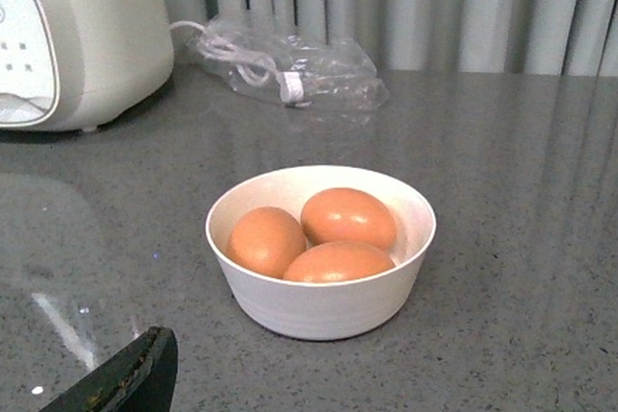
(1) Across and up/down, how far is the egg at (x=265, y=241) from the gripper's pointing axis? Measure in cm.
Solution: left: 5 centimetres, down: 8 centimetres
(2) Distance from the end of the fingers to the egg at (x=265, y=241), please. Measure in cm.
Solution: 19 centimetres
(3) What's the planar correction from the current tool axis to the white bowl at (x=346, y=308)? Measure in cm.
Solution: left: 1 centimetre, then down: 10 centimetres
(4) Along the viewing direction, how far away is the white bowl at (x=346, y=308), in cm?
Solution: 26 centimetres
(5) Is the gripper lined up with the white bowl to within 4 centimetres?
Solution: no
